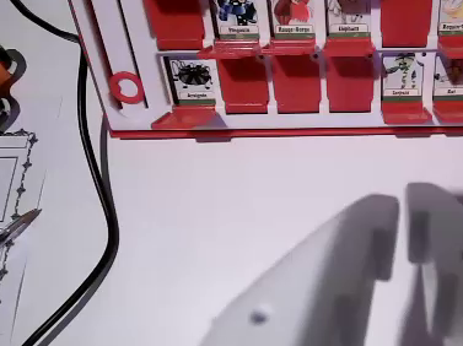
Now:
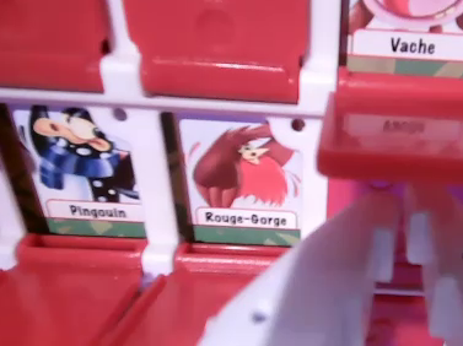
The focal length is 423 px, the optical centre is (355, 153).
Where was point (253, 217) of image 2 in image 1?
[296, 28]
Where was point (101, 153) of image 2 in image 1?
[241, 4]
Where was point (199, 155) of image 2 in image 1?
[276, 2]
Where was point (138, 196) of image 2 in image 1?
[255, 21]
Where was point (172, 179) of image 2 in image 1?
[268, 12]
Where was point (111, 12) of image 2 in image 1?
out of view
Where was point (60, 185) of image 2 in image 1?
[226, 19]
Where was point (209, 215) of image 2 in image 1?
[280, 28]
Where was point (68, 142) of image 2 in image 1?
[230, 0]
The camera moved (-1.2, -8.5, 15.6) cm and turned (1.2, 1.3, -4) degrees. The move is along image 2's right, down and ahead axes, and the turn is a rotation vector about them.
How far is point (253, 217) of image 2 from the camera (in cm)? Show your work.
Match in image 1: (296, 28)
Lens distortion: small
Without the rotation = (296, 28) rotated by (-1.2, -1.3, 4) degrees = (295, 33)
Parallax in y = 33 - 217 = -184 px
Pixels from centre = 33 - 153 = -120 px
Depth = (focal length * move down - pixels from centre * move ahead) / parallax = (423 * (-8.5) - (-120) * 15.6) / (-184) = (-3595.5 - (-1872)) / (-184) = -1723.5 / (-184) = 9.4 cm
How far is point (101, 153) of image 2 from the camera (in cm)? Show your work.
Match in image 1: (241, 4)
Lens distortion: small
Without the rotation = (241, 4) rotated by (-1.2, -1.3, 4) degrees = (242, 5)
Parallax in y = 5 - 153 = -148 px
Pixels from centre = 5 - 153 = -148 px
Depth = (focal length * move down - pixels from centre * move ahead) / parallax = (423 * (-8.5) - (-148) * 15.6) / (-148) = (-3595.5 - (-2308.8)) / (-148) = -1286.7 / (-148) = 8.7 cm
